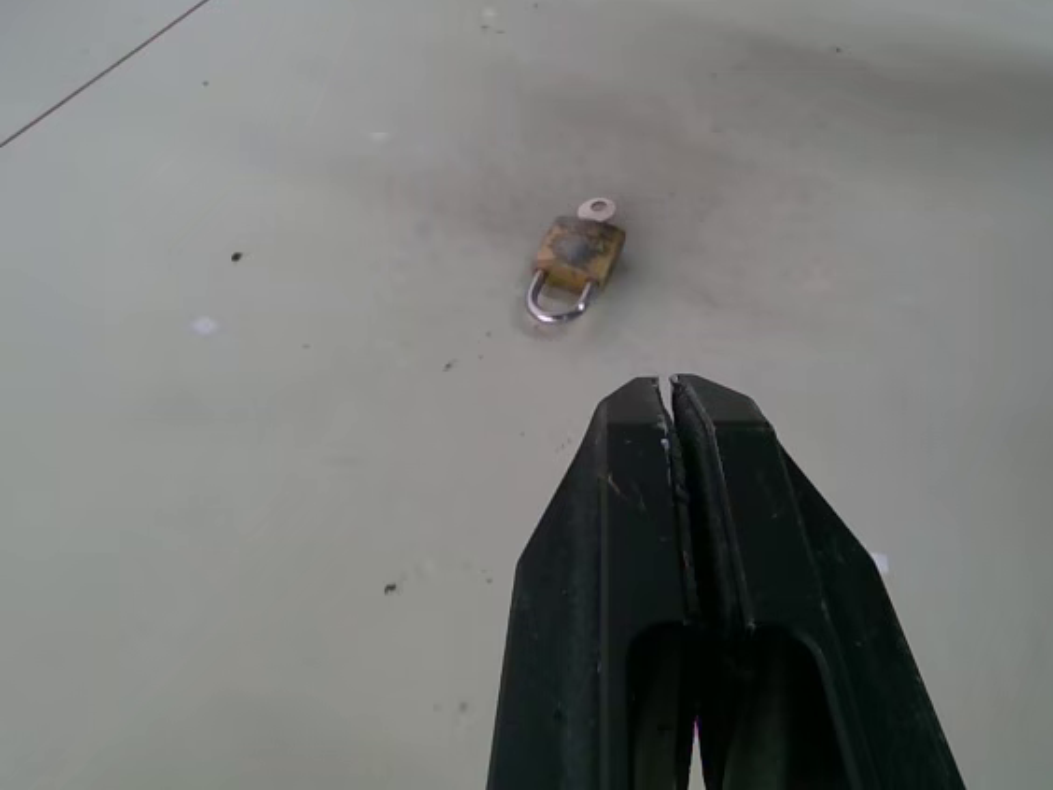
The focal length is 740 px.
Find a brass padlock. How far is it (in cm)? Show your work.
Position in the image: (579, 253)
Edge pixels: (542, 244), (608, 277)
Size in the image = sqrt((608 - 542)^2 + (277 - 244)^2) = 74 px
Actual size ≈ 2.3 cm
Distance = focal length * actual size / size in the image = 740 * 2.3 / 74 = 23.0 cm
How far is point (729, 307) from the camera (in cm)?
23.2
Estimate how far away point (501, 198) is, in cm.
24.8
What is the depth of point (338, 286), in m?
0.217
